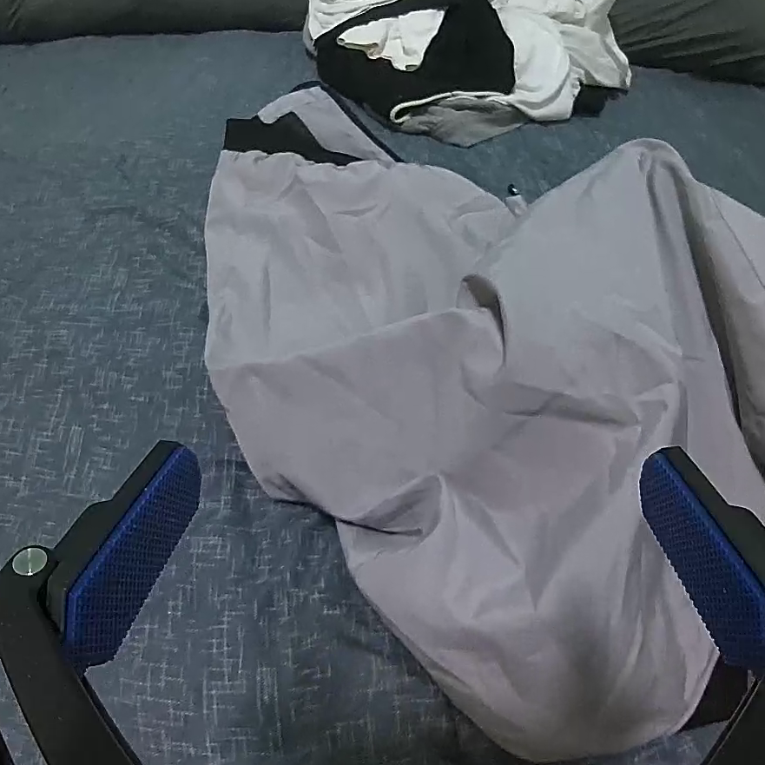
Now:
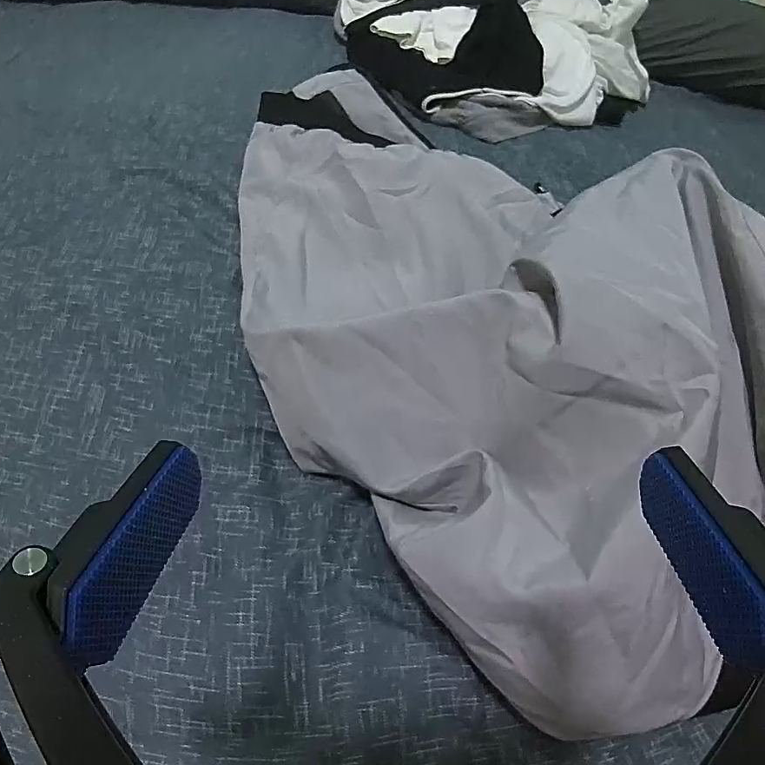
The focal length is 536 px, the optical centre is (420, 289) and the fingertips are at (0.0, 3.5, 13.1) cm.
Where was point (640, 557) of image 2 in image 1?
[591, 584]
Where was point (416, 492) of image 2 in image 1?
[377, 518]
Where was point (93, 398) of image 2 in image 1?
[73, 439]
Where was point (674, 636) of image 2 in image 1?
[639, 658]
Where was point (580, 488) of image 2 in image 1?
[538, 509]
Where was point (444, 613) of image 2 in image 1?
[403, 639]
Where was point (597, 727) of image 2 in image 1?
[568, 748]
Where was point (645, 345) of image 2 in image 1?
[596, 358]
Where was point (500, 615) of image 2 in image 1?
[454, 642]
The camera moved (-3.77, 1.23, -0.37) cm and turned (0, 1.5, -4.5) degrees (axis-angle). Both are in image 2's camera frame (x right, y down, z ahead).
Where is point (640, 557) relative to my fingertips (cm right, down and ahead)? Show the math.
In image 1: (591, 584)
Lens distortion: too large to triangulate
Depth by eye ≈ 20.0 cm
Right of the camera ≈ 9.7 cm
Down from the camera ≈ 11.8 cm
From the fingertips = (right, down, depth) − fingertips = (9.7, 11.8, 20.0) − (0.0, 3.5, 13.1) = (9.7, 8.3, 6.9) cm
If I closed now, would that point be between the fingertips? no
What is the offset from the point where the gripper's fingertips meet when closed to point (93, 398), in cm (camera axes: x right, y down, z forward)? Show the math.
In image 1: (73, 439)
Lens distortion: too large to triangulate
Depth by eye ≈ 28.2 cm
Right of the camera ≈ -20.3 cm
Down from the camera ≈ 6.8 cm
From the fingertips = (right, down, depth) − fingertips = (-20.3, 6.8, 28.2) − (0.0, 3.5, 13.1) = (-20.3, 3.3, 15.1) cm
If I closed now, would that point be between the fingertips? no
